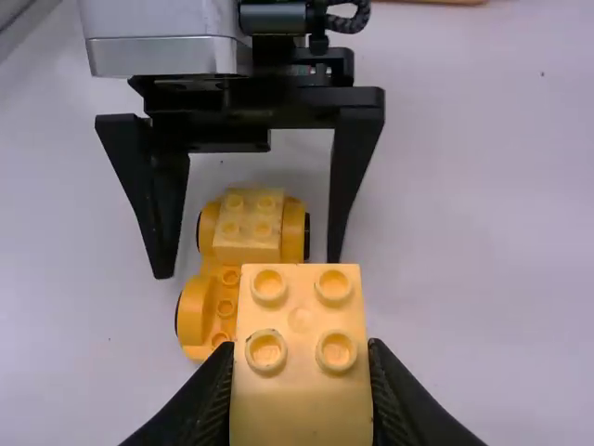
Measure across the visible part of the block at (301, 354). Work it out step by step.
Physical size ≈ 3.1 cm
Endpoints: (234, 354), (367, 354)
Apparent size = 367 - 234 = 133 px
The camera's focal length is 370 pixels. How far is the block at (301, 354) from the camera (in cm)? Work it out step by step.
Depth = focal length * physical size / apparent size = 370 * 3.1 / 133 = 8.6 cm
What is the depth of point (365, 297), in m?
0.20
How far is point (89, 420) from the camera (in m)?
0.17
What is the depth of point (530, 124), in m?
0.28
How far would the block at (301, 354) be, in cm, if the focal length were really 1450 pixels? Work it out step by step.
Depth = focal length * physical size / apparent size = 1450 * 3.1 / 133 = 33.8 cm
